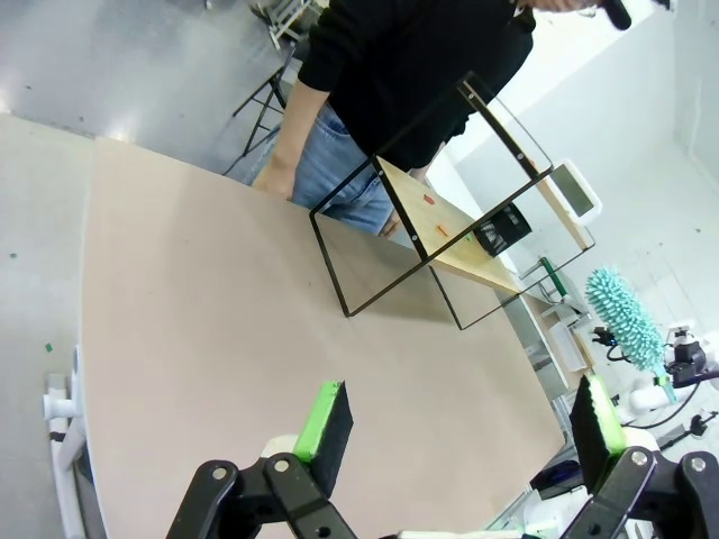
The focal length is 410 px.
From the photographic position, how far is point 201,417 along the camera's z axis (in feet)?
1.122

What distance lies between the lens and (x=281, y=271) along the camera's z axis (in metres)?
0.559

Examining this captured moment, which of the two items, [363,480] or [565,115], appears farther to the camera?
[565,115]

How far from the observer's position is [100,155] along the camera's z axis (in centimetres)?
41.3

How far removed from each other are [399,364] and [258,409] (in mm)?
299

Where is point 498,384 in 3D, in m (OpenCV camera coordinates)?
(0.328, 0.257, 0.902)

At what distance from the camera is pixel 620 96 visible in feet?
7.190

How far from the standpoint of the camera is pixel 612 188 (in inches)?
123.16

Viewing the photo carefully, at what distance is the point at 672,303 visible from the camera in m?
2.599

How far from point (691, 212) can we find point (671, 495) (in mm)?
3809

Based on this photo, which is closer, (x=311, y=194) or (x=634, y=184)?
(x=311, y=194)

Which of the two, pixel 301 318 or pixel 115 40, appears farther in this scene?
pixel 115 40

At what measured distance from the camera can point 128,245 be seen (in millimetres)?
386

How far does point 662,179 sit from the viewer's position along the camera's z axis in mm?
2843

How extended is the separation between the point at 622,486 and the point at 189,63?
8.727ft

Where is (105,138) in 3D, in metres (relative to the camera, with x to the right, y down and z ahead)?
(-0.326, -0.176, 0.430)

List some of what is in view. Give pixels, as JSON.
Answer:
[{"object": "shelf", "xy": [448, 230]}]

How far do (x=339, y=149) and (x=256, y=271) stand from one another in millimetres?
339
